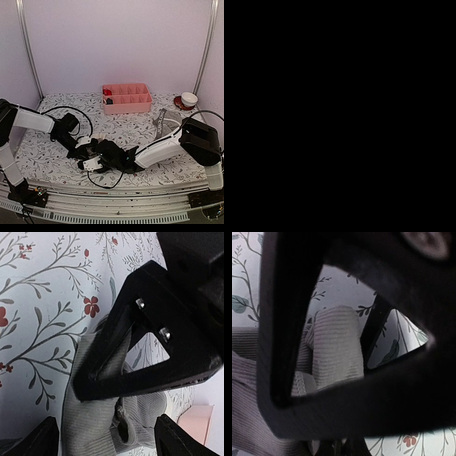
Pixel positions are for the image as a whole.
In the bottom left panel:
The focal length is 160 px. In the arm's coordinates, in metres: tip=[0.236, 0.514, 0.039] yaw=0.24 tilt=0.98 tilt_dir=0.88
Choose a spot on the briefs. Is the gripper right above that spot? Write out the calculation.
Briefs: at (89, 418)
Going straight down, the gripper lands at: (103, 423)
Offset right in the picture ~ -0.005 m
Offset up in the picture ~ 0.003 m
Picture right, in the arm's axes = (cos(yaw), sin(yaw)) = (cos(0.24), sin(0.24)) = (0.971, 0.238)
Picture up, in the arm's axes = (-sin(yaw), cos(yaw)) = (-0.238, 0.971)
Move = offset right * picture right + offset up * picture up = -0.005 * (0.971, 0.238) + 0.003 * (-0.238, 0.971) = (-0.006, 0.002) m
Target = tip + move = (0.236, 0.514) + (-0.006, 0.002) = (0.230, 0.516) m
Distance to move = sqrt((-0.006)**2 + 0.002**2) = 0.006 m
Lined up (within 0.02 m)? 0.006 < 0.02, so yes
